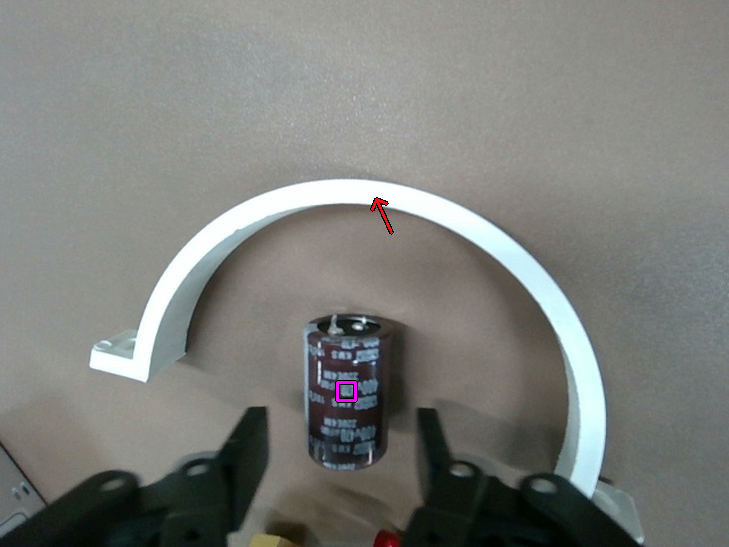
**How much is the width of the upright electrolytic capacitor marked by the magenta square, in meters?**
about 0.027 m

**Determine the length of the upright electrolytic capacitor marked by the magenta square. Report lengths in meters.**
about 0.052 m

